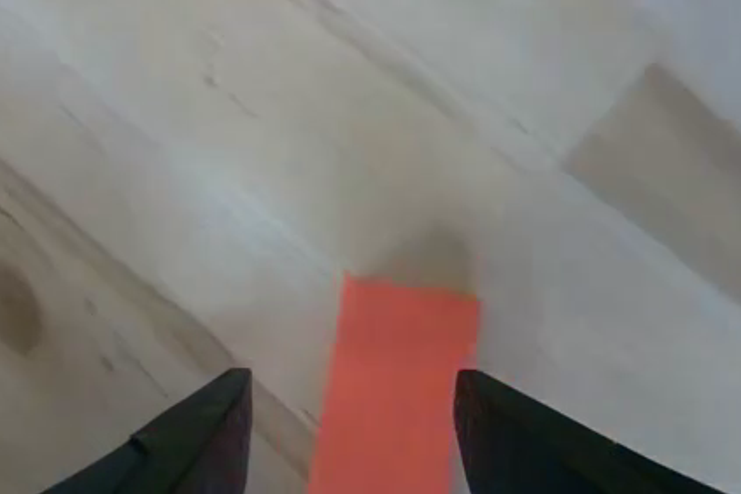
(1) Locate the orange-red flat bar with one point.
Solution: (389, 423)
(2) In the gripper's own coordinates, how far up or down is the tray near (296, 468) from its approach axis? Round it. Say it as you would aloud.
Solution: not in view
